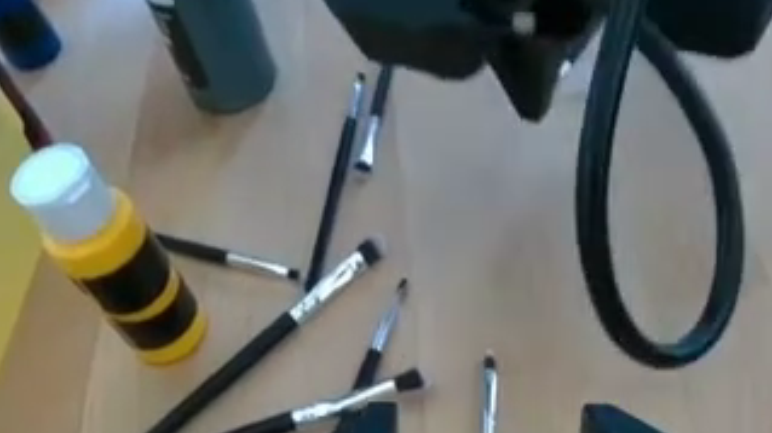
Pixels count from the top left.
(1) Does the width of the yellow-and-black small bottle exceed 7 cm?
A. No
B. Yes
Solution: A.
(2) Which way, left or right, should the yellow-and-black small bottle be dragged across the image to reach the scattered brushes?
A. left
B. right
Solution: B.
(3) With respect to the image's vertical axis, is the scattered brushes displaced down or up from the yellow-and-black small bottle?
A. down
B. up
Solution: A.
